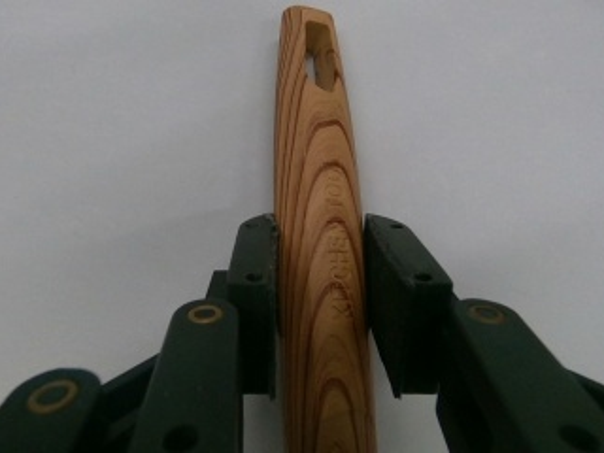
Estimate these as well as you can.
Q: Compute the depth of the spot at <402, 100> in camera coordinates.
A) 69 millimetres B) 397 millimetres C) 124 millimetres D) 222 millimetres
A: C) 124 millimetres
Q: What's the z-distance of the spot at <136, 384> from the camera?
A) 139 millimetres B) 64 millimetres
A: B) 64 millimetres
Q: For this image, determine the depth of the spot at <21, 380>.
A) 68 millimetres B) 101 millimetres C) 151 millimetres
A: B) 101 millimetres
